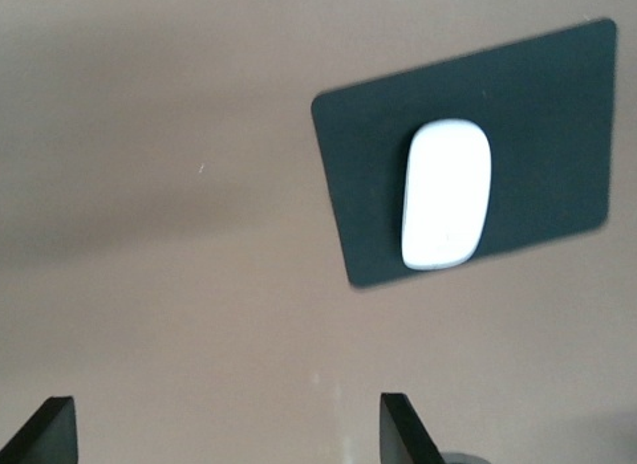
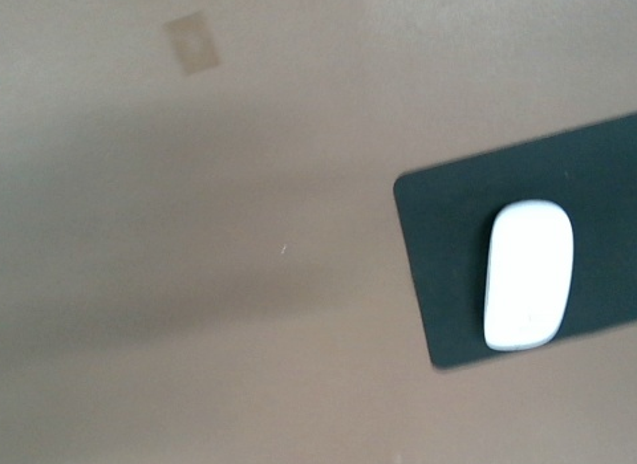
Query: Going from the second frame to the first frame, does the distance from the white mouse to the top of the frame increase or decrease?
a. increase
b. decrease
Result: b
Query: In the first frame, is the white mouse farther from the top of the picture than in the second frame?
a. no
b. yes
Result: a
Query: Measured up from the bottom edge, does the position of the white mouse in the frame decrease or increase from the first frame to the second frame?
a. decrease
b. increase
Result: a
